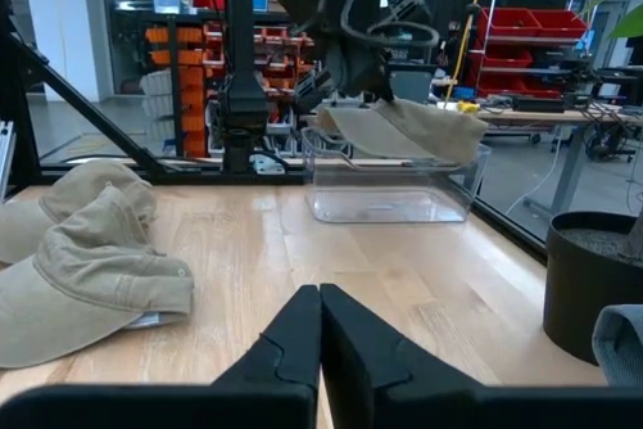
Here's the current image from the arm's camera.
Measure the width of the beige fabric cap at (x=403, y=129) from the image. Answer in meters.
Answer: 0.072 meters
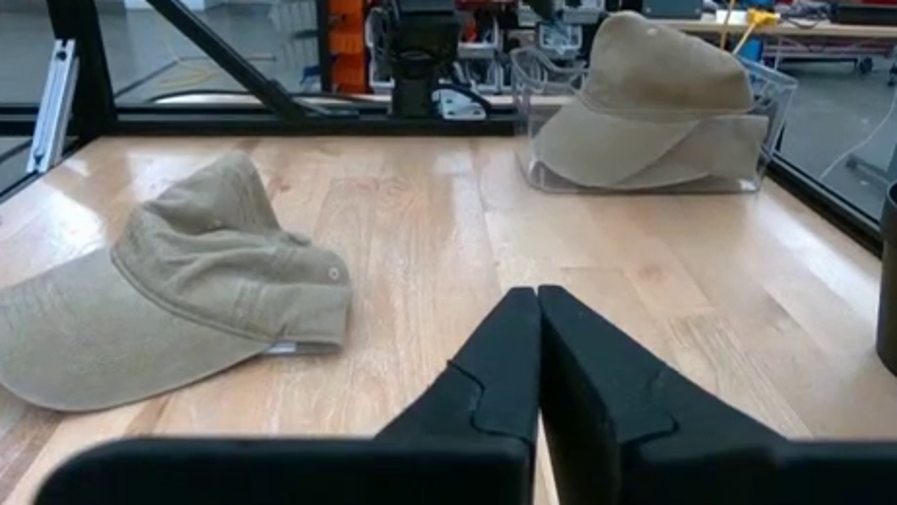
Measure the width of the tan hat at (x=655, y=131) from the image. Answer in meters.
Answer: 0.179 meters
